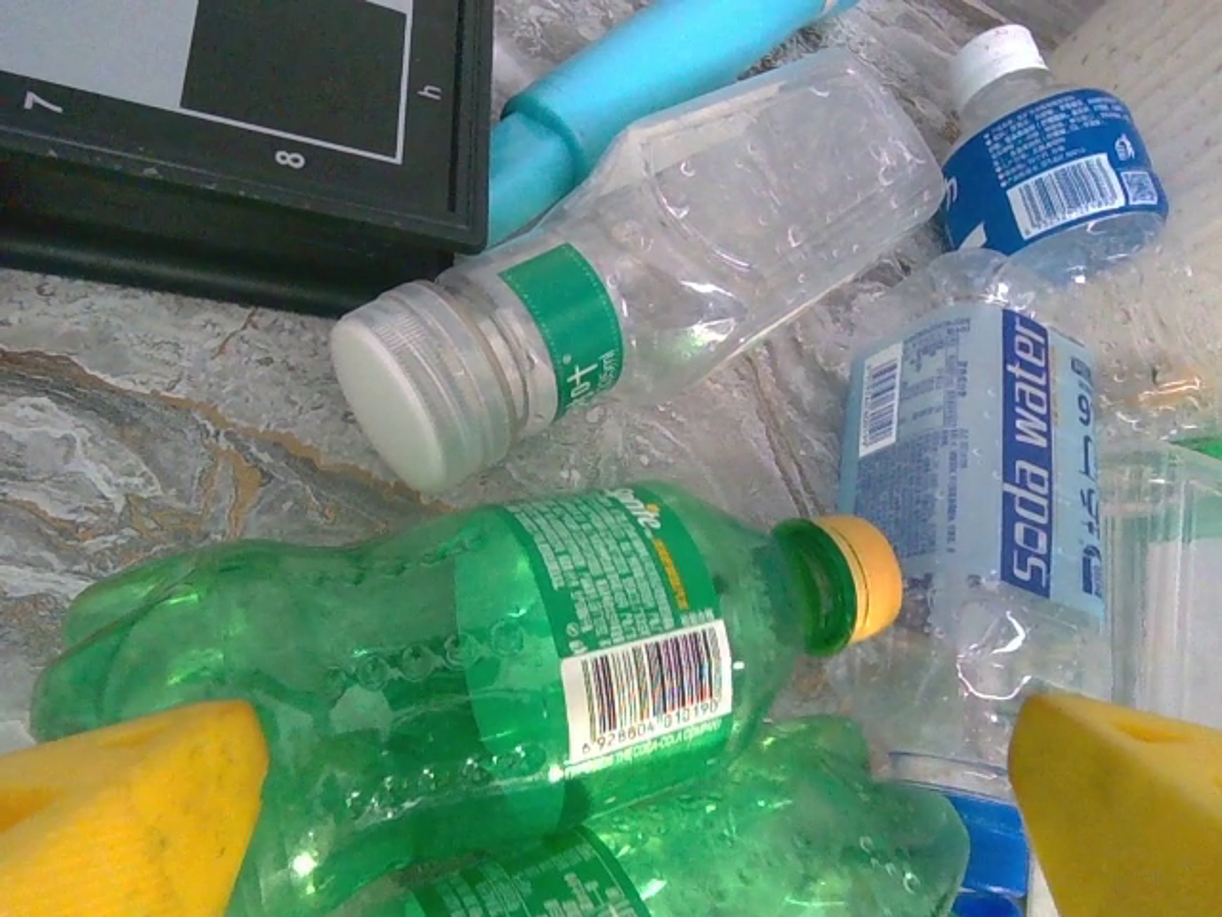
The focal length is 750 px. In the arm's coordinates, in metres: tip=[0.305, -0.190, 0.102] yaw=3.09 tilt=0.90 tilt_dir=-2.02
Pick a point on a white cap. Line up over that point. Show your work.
White cap: at (419, 392)
Going straight down, the gripper lands at: (566, 742)
Gap right in the image ≈ -0.025 m
Gap up in the image ≈ 0.059 m
Image right, in the arm's axes = (cos(yaw), sin(yaw)) = (cos(3.09), sin(3.09)) = (-0.999, 0.052)
Image up, in the arm's axes = (-sin(yaw), cos(yaw)) = (-0.052, -0.999)
Move = gap right × image right + gap up × image up = -0.025 × (-0.999, 0.052) + 0.059 × (-0.052, -0.999) = (0.022, -0.060) m
Target = tip + move = (0.305, -0.190) + (0.022, -0.060) = (0.327, -0.250) m
Distance to move = √(0.022² + (-0.060)²) = 0.064 m
Lined up before moving (within 0.02 m)? 0.064 ≥ 0.02, so no
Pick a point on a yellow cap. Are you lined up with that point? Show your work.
Yellow cap: at (875, 577)
Going straight down, the gripper lands at: (566, 742)
Gap right in the image ≈ 0.073 m
Gap up in the image ≈ 0.033 m
Image right, in the arm's axes = (cos(yaw), sin(yaw)) = (cos(3.09), sin(3.09)) = (-0.999, 0.052)
Image up, in the arm's axes = (-sin(yaw), cos(yaw)) = (-0.052, -0.999)
Move = gap right × image right + gap up × image up = 0.073 × (-0.999, 0.052) + 0.033 × (-0.052, -0.999) = (-0.075, -0.029) m
Target = tip + move = (0.305, -0.190) + (-0.075, -0.029) = (0.230, -0.219) m
Distance to move = √((-0.075)² + (-0.029)²) = 0.080 m
Lined up (within 0.02 m)? 0.080 ≥ 0.02, so no
